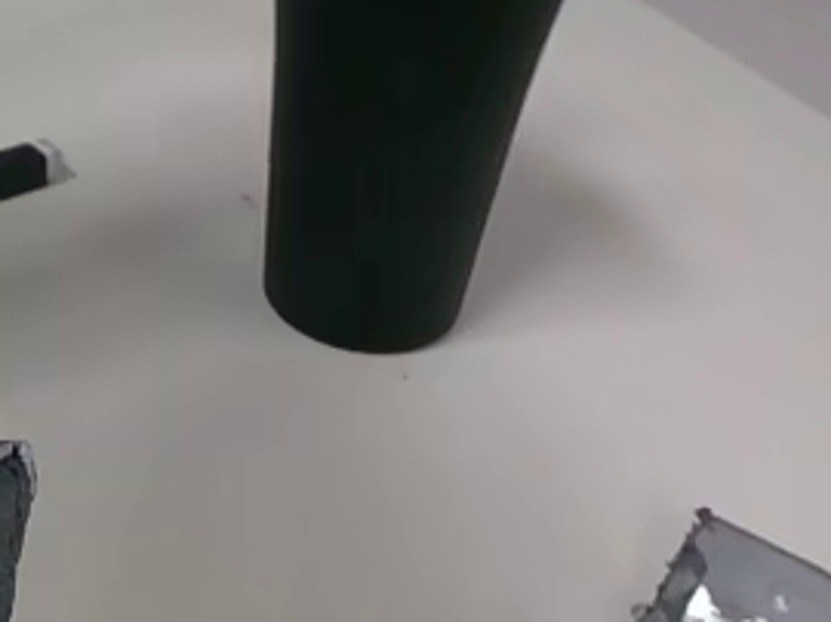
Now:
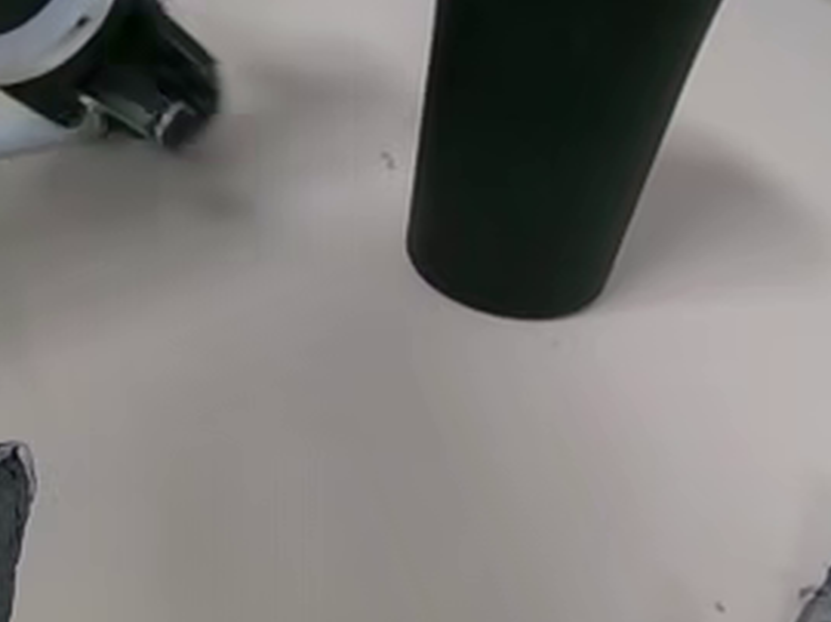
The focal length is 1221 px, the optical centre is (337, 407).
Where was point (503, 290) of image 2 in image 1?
[355, 327]
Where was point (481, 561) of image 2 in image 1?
[326, 594]
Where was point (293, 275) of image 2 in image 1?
[151, 318]
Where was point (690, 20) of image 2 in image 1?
[516, 64]
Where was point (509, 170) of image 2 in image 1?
[352, 211]
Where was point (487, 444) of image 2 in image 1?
[336, 479]
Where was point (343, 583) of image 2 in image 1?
out of view
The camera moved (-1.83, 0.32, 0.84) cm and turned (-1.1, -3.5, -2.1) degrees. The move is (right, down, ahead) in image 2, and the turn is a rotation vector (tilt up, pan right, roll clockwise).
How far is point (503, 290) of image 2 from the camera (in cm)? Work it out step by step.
Match in image 1: (355, 327)
Lens distortion: small
With the camera's turn undone = (355, 327) rotated by (1.1, 3.5, 2.1) degrees = (433, 305)
Shift in x = 433 - 503 = -70 px
Pixels from centre = 433 - 337 = 96 px
Depth = (focal length · move right - pixels from centre · move ahead) / shift = (1221 · (-1.83) - 96 · 0.84) / (-70) = (-2234.43 - 80.64) / (-70) = -2315.07 / (-70) = 33.1 cm
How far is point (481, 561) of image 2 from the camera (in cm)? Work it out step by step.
Match in image 1: (326, 594)
Lens distortion: small
With the camera's turn undone = (326, 594) rotated by (1.1, 3.5, 2.1) degrees = (394, 571)
Shift in x = 394 - 481 = -87 px
Pixels from centre = 394 - 337 = 57 px
Depth = (focal length · move right - pixels from centre · move ahead) / shift = (1221 · (-1.83) - 57 · 0.84) / (-87) = (-2234.43 - 47.88) / (-87) = -2282.31 / (-87) = 26.2 cm
